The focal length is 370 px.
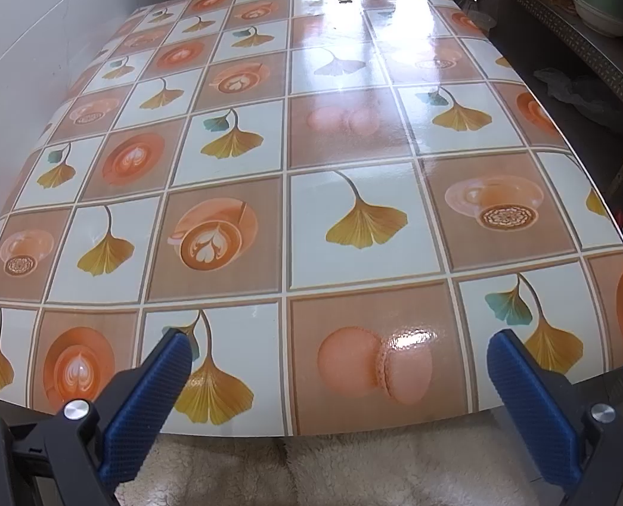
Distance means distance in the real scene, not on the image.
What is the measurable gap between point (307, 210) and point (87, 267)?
7.11 inches

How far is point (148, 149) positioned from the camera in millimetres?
318

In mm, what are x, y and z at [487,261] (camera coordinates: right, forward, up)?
(109, 210, -7)

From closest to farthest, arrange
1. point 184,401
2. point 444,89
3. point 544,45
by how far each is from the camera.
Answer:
point 184,401 < point 444,89 < point 544,45

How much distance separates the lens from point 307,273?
0.740ft

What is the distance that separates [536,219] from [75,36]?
73.4 centimetres

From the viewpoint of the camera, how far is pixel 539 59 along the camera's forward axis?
38.58 inches

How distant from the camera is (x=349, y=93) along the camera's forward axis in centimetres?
31.9

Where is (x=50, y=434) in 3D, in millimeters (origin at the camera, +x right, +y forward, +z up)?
(-58, 58, -41)

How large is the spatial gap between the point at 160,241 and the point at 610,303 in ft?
1.049

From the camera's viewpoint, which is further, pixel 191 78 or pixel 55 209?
pixel 191 78

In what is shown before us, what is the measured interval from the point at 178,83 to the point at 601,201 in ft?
1.466

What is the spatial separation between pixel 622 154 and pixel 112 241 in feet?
4.206

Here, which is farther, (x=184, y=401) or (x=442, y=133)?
(x=442, y=133)

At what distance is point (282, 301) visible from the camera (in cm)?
21.8

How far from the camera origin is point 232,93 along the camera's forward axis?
1.138 feet

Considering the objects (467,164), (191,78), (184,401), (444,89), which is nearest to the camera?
(184,401)

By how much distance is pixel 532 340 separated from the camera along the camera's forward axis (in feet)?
0.592

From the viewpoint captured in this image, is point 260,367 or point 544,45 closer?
point 260,367

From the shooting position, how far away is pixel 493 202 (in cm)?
23.2

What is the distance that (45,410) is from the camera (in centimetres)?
19.3

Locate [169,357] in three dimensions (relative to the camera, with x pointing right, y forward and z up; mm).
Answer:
(-42, 99, -31)

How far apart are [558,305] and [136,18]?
805 millimetres
